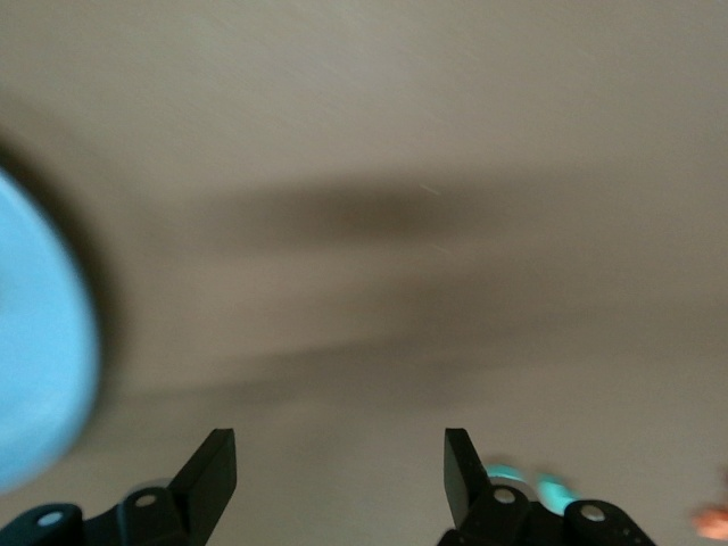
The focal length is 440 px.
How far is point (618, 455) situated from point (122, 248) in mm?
295

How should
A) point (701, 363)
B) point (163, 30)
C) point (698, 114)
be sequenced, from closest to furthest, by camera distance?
point (163, 30)
point (698, 114)
point (701, 363)

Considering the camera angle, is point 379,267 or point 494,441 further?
point 494,441

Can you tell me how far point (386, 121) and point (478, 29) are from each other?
0.174ft

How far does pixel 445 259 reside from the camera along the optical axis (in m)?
0.215

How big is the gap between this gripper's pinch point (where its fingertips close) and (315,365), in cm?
7.1

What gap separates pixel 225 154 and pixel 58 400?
0.142m

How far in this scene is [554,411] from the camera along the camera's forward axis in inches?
9.77

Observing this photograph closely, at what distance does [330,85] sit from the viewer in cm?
18.7

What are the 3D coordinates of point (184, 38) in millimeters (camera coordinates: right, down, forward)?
(-75, -98, 179)

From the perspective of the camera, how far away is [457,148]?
198 millimetres

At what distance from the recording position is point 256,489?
255mm

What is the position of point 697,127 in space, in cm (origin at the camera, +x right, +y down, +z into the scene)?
(15.1, -6.9, 20.0)

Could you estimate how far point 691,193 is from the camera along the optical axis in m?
0.210

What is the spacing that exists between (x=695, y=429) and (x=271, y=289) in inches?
10.13

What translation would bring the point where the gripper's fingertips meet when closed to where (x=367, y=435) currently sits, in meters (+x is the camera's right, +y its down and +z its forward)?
(0.011, 0.026, 0.083)

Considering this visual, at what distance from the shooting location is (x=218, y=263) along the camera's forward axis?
0.210 metres

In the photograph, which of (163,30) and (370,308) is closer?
(163,30)

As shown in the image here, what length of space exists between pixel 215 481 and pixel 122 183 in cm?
13.7

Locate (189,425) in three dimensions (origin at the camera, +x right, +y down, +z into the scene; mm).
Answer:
(-97, 80, 238)

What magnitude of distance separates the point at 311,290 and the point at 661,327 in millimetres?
187

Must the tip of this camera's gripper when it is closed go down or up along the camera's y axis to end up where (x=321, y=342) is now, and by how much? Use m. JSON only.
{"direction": "up", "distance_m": 0.029}

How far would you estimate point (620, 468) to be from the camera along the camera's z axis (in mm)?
264

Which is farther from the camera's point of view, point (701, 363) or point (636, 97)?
point (701, 363)

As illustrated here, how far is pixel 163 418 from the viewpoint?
9.28 inches

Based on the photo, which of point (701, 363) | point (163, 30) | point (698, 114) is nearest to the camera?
point (163, 30)

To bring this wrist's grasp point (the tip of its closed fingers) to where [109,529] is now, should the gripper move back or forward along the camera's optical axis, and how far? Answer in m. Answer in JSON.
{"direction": "back", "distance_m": 0.060}
